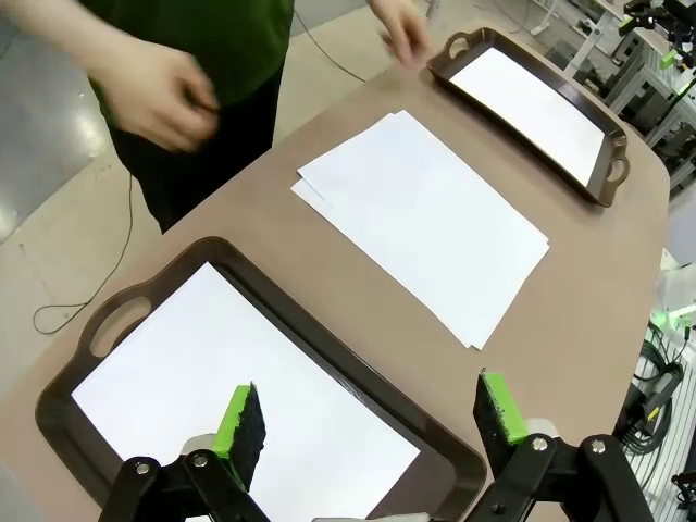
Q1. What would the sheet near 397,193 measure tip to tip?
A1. 30.4 cm.

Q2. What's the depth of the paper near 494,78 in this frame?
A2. 64.8 cm.

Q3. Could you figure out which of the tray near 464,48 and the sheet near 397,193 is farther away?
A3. The tray.

